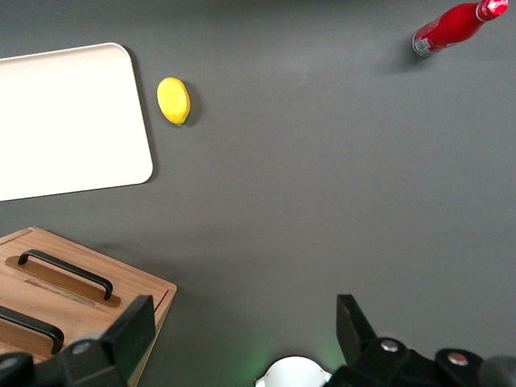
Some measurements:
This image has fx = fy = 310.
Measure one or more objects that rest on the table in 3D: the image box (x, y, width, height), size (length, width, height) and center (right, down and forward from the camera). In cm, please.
yellow lemon: [157, 77, 33, 49]; [8.3, 5.2, 4.0]; [-15.5, -17.2, 58.1] cm

